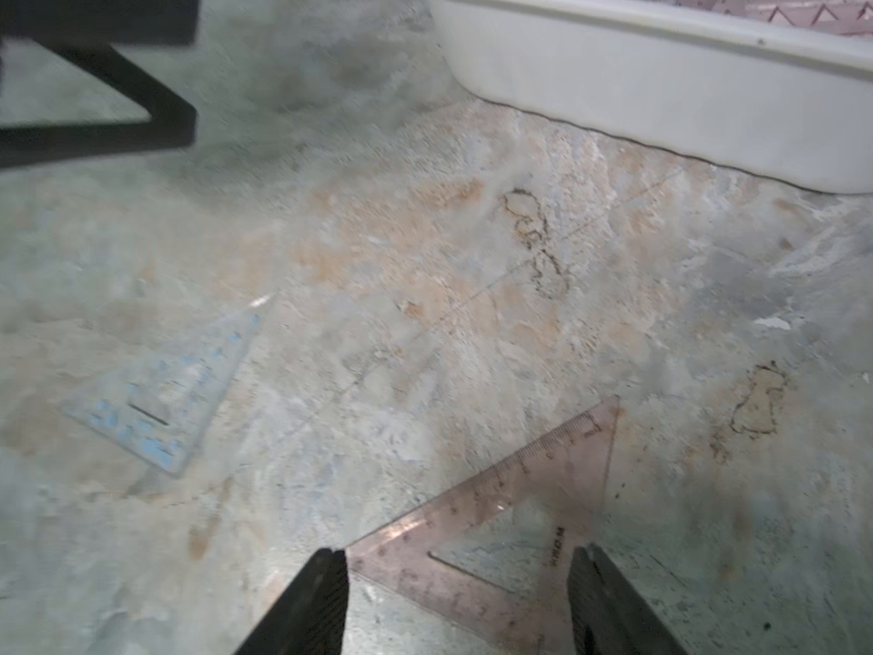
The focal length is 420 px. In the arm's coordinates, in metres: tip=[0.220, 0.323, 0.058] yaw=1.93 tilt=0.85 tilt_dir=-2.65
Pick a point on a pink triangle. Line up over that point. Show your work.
Pink triangle: pixel (495, 479)
Spot straight below the gripper: (477, 548)
Error right in the image ≈ 0.007 m
Error up in the image ≈ 0.021 m
Image right, in the arm's axes = (cos(yaw), sin(yaw)) = (cos(1.93), sin(1.93)) = (-0.352, 0.936)
Image up, in the arm's axes = (-sin(yaw), cos(yaw)) = (-0.936, -0.352)
Move = error right * image right + error up * image up = 0.007 * (-0.352, 0.936) + 0.021 * (-0.936, -0.352) = (-0.022, -0.001) m
Target = tip + move = (0.220, 0.323) + (-0.022, -0.001) = (0.198, 0.322) m
Length of the move = sqrt((-0.022)^2 + (-0.001)^2) = 0.022 m
Already lined up (within 0.02 m)? 0.022 >= 0.02, so no
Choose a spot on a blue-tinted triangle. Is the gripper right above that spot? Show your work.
Blue-tinted triangle: pixel (176, 394)
Spot straight below the gripper: (477, 548)
Error right in the image ≈ -0.137 m
Error up in the image ≈ 0.056 m
Image right, in the arm's axes = (cos(yaw), sin(yaw)) = (cos(1.93), sin(1.93)) = (-0.352, 0.936)
Image up, in the arm's axes = (-sin(yaw), cos(yaw)) = (-0.936, -0.352)
Move = error right * image right + error up * image up = -0.137 * (-0.352, 0.936) + 0.056 * (-0.936, -0.352) = (-0.004, -0.148) m
Target = tip + move = (0.220, 0.323) + (-0.004, -0.148) = (0.216, 0.175) m
Length of the move = sqrt((-0.004)^2 + (-0.148)^2) = 0.148 m
Lined up (within 0.02 m)? 0.148 >= 0.02, so no
